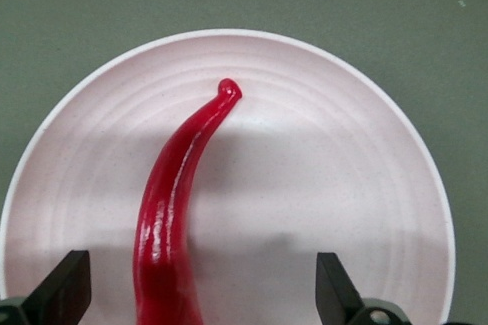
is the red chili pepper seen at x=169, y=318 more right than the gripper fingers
no
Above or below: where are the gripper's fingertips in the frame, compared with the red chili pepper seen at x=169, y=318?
above
